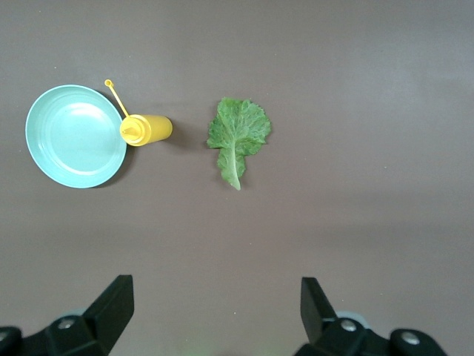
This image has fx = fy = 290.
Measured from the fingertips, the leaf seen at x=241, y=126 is 0.418 meters away.
